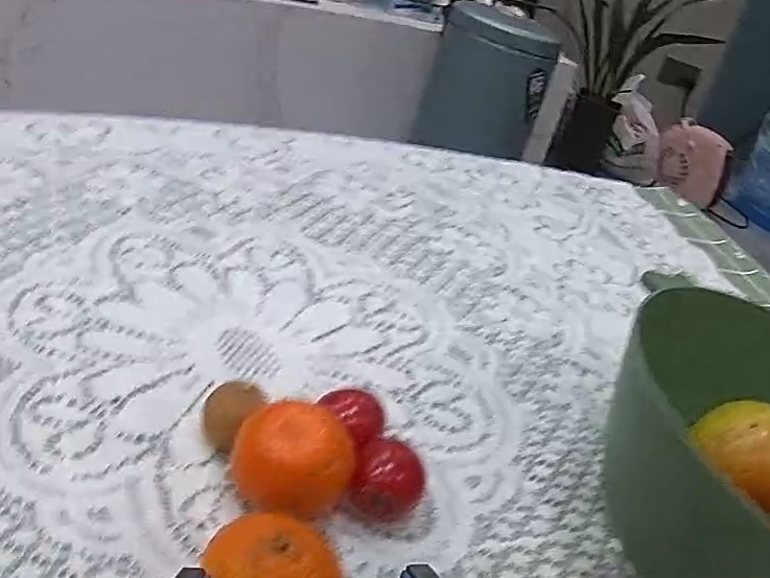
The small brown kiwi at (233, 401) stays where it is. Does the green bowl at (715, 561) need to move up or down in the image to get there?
up
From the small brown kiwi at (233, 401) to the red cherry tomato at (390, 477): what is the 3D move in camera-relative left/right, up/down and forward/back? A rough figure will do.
2 in to the right / 1 in down / 1 in back
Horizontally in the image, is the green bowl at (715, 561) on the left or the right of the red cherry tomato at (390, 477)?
right
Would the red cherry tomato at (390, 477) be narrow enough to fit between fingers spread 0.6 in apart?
no
